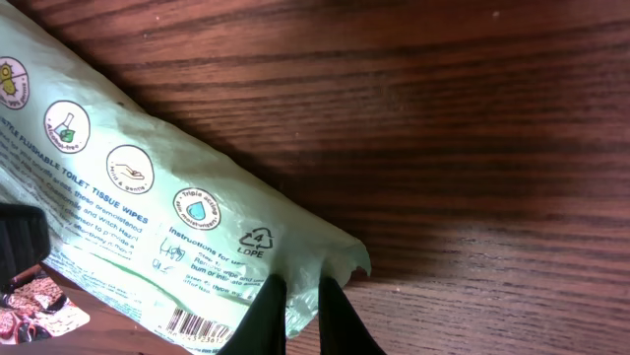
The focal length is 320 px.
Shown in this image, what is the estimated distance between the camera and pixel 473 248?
8.1 cm

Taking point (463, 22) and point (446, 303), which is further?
point (446, 303)

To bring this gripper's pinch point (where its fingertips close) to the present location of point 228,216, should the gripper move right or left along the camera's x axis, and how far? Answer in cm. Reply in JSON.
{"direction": "left", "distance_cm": 2.2}

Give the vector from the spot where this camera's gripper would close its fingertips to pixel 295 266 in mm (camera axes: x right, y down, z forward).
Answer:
(-4, -9, -5)

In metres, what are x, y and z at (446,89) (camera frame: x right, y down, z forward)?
(0.028, -0.018, 0.067)

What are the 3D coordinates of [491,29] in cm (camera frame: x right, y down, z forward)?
(3.4, -2.8, 6.0)

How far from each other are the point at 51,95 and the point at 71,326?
13.0 centimetres

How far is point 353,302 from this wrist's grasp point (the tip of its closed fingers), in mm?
17

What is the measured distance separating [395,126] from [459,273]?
44 millimetres

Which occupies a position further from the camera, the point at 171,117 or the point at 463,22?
the point at 171,117

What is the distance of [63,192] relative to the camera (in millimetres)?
86

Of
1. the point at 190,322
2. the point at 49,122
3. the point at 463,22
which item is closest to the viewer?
the point at 463,22

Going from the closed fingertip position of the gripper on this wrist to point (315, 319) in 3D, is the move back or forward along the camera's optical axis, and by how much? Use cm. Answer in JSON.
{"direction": "forward", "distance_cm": 1.9}

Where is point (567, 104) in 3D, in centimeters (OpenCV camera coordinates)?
(5.0, -1.4, 6.1)

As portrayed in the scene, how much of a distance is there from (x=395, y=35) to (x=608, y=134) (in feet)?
0.150

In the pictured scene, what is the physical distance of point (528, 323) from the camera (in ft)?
0.279

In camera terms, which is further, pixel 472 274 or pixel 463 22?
pixel 472 274

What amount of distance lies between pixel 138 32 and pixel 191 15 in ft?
0.062

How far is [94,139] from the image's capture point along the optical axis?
8.1 cm

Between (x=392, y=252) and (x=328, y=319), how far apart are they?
0.030 metres

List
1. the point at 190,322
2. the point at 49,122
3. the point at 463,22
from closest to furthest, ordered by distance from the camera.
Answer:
the point at 463,22 < the point at 49,122 < the point at 190,322

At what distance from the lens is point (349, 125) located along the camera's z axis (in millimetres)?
78

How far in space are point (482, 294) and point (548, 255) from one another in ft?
0.064

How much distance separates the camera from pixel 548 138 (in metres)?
0.065

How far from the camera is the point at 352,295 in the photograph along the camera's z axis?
10.2 centimetres

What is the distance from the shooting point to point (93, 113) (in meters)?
0.081

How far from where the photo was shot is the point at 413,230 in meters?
0.085
